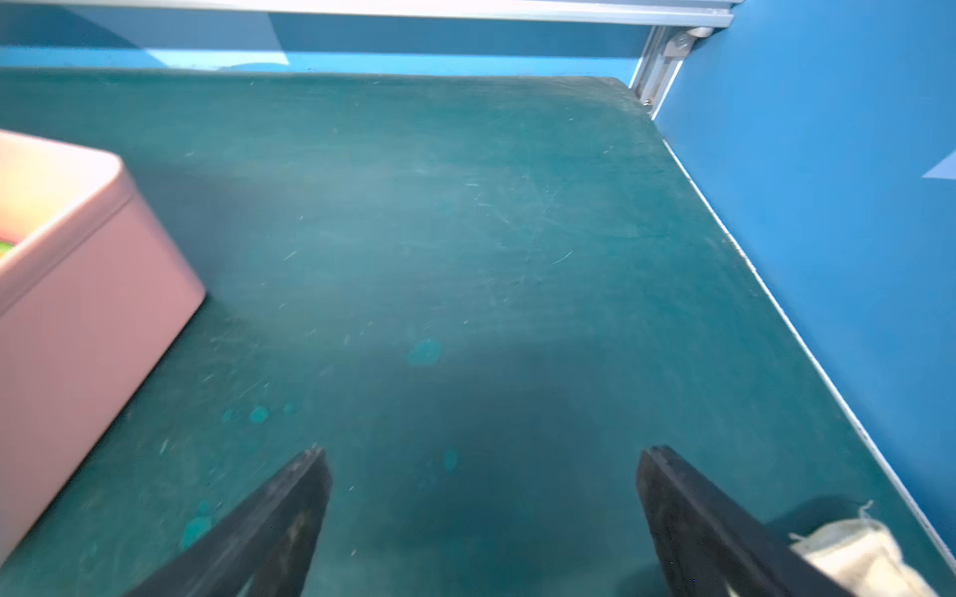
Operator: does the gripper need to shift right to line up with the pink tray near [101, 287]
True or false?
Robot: false
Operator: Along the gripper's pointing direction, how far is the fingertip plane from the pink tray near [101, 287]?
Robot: ~67 millimeters
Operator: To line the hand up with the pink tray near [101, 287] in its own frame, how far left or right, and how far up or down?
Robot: left 169 millimeters, up 24 millimeters
